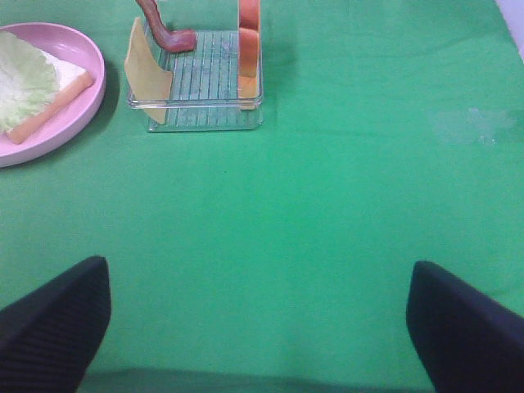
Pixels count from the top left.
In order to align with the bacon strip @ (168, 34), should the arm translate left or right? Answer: Left.
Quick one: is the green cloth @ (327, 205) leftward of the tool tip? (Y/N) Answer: N.
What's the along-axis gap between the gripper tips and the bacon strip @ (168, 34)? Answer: 423 millimetres.
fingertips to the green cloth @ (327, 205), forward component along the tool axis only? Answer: 240 millimetres.
